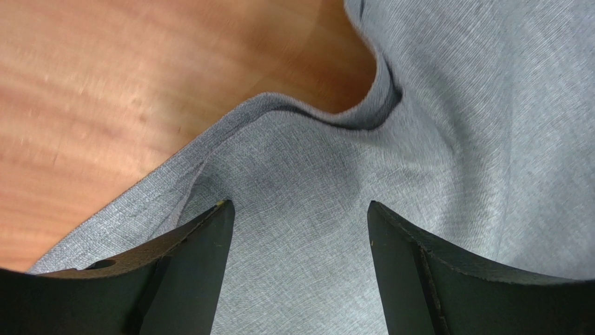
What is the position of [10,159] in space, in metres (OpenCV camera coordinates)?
(-0.120, -0.005, 0.123)

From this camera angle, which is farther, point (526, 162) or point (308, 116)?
point (526, 162)

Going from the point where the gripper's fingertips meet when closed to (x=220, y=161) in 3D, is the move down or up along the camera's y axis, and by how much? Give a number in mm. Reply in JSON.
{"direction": "up", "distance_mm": 23}

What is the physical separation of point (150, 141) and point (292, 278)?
0.106m

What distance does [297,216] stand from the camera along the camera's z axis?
16.1 cm

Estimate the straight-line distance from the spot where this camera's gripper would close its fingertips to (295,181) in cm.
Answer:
1.4

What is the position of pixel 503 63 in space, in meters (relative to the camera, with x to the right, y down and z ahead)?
(0.097, -0.051, 0.143)

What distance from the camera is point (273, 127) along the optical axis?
0.454 feet

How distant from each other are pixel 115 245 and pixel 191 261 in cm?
8.0

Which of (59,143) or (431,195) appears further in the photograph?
(431,195)

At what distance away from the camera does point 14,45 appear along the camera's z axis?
109 mm

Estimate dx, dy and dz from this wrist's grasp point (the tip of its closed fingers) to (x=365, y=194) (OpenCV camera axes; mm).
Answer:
(35, -6, 12)

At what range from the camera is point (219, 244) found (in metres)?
0.122

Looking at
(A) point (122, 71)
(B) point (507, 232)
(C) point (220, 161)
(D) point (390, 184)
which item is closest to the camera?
(A) point (122, 71)

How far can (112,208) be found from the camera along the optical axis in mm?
140

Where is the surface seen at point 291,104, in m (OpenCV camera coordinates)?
(-0.005, -0.030, 0.139)

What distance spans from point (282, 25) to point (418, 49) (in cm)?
6.4

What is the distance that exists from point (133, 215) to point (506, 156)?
19.4 centimetres

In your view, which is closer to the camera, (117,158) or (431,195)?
(117,158)

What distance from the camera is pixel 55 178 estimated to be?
0.425 feet

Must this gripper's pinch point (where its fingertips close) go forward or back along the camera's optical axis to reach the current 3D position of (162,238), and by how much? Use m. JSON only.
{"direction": "back", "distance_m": 0.054}

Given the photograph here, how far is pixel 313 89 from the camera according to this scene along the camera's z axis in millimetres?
139

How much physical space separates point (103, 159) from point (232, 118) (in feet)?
0.193

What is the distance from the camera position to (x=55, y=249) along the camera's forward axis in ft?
0.465

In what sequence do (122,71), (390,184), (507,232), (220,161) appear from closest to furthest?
(122,71), (220,161), (390,184), (507,232)

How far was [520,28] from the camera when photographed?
0.476 ft
